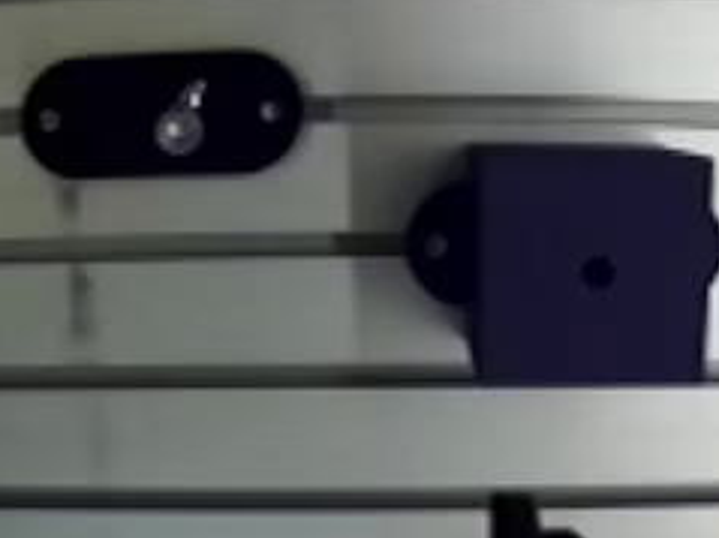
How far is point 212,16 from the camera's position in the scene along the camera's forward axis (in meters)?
0.42

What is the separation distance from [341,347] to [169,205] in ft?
0.28

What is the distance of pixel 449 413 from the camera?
0.44m

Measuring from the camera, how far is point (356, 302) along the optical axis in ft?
1.42

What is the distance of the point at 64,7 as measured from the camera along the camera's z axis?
419mm

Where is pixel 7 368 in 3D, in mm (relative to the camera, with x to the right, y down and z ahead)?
(-140, 38, 444)

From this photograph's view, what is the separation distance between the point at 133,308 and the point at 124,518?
0.09 m

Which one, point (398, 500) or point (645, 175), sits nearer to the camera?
point (645, 175)

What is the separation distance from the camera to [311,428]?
1.448ft

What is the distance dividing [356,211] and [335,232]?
12 mm

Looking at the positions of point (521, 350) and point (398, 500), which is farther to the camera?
point (398, 500)

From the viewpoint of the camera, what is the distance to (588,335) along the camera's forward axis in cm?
36.1

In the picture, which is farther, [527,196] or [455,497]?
[455,497]

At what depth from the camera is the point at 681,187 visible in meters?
0.35

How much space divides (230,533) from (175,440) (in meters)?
0.04

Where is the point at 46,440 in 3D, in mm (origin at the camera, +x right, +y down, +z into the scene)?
(-125, 66, 444)

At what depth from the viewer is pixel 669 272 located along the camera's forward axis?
1.172 ft

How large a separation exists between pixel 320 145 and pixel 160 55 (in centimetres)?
6.8

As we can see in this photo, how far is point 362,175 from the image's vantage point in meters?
0.43

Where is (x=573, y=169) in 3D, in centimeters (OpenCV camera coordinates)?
(6.6, -3.1, 35.3)

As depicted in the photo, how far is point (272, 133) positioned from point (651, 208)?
139 mm
